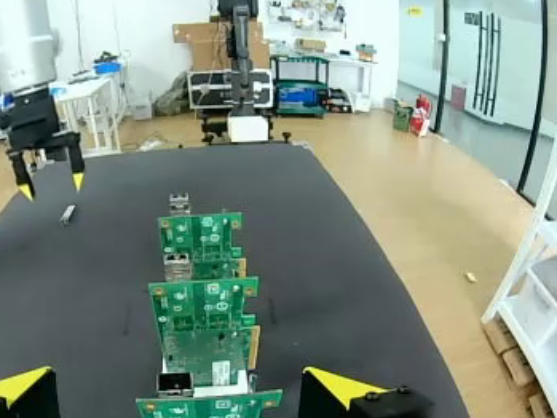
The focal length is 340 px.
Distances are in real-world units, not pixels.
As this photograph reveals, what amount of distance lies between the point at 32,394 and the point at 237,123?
222.4 centimetres

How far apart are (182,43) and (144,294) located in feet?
11.63

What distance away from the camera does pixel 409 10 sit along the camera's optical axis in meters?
3.74

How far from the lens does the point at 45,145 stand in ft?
1.36

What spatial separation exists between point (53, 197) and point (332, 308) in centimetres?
56.0

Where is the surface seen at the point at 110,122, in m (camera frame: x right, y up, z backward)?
(-1.412, 0.809, -2.631)

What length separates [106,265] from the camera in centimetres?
40.5

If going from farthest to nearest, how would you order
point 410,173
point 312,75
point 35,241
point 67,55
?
point 312,75, point 67,55, point 410,173, point 35,241

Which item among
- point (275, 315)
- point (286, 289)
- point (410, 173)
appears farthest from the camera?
point (410, 173)

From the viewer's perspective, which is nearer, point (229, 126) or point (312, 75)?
point (229, 126)

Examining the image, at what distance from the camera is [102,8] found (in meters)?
2.77

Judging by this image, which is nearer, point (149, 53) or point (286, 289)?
point (286, 289)

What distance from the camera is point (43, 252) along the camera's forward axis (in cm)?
41.4

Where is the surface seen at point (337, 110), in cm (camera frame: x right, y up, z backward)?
(76.8, 120.8, -402.5)

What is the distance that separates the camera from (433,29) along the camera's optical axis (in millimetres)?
3520

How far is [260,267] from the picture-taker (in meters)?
0.43

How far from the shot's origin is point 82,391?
24.2 centimetres

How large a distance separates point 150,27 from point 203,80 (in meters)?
1.18

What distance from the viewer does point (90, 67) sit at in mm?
3024

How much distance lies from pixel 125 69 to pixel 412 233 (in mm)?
3171

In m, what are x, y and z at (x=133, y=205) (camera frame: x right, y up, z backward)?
(-0.249, 0.011, -0.547)

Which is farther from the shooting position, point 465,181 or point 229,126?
point 465,181

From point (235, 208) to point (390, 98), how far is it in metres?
4.51
